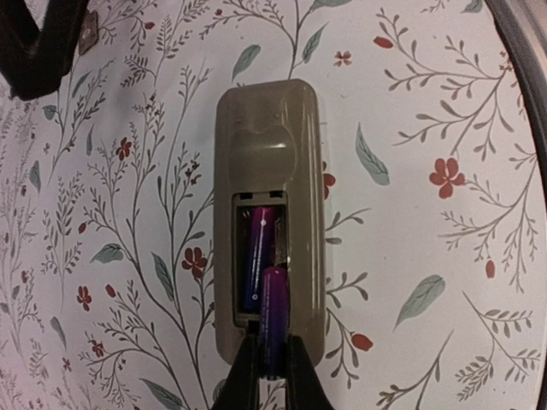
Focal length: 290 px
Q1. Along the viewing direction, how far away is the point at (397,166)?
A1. 126mm

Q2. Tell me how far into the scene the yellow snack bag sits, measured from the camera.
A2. I can't tell, because I don't see any yellow snack bag.

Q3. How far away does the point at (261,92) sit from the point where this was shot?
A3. 126mm

